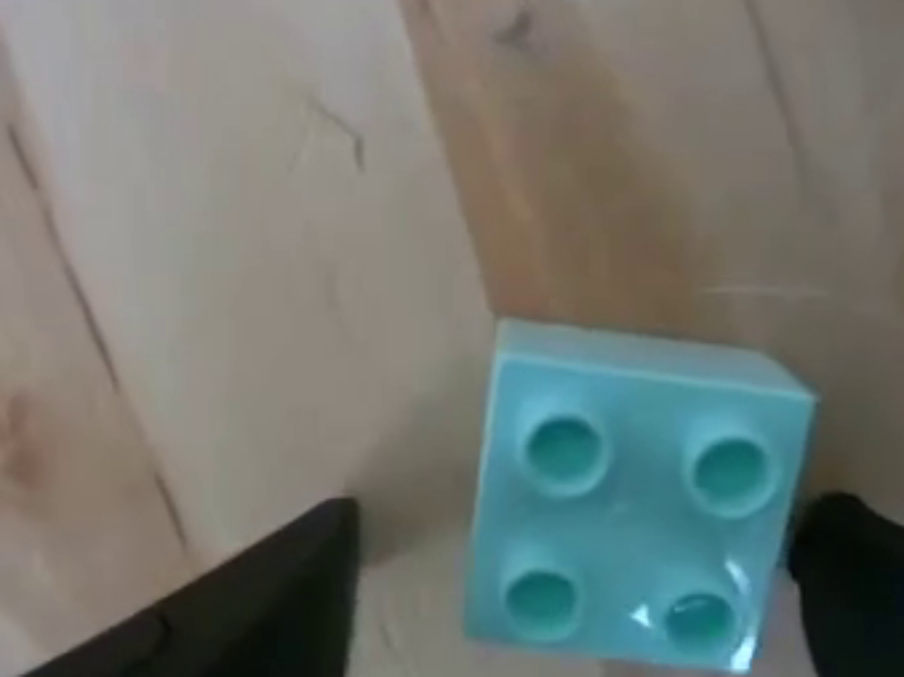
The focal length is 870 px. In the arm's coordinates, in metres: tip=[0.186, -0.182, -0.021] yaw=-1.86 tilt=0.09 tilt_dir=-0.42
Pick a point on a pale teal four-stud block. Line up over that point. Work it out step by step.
Pale teal four-stud block: at (636, 499)
Going straight down, the gripper lands at: (583, 528)
Offset right in the picture ≈ 0.003 m
Offset up in the picture ≈ 0.015 m
Picture right, in the arm's axes = (cos(yaw), sin(yaw)) = (cos(-1.86), sin(-1.86)) = (-0.285, -0.958)
Picture up, in the arm's axes = (-sin(yaw), cos(yaw)) = (0.958, -0.285)
Move = offset right · picture right + offset up · picture up = 0.003 · (-0.285, -0.958) + 0.015 · (0.958, -0.285) = (0.014, -0.007) m
Goal = tip + move = (0.186, -0.182) + (0.014, -0.007) = (0.200, -0.189) m
Distance to move = √(0.014² + (-0.007)²) = 0.016 m
Lined up already (within 0.02 m)? 0.016 < 0.02, so yes
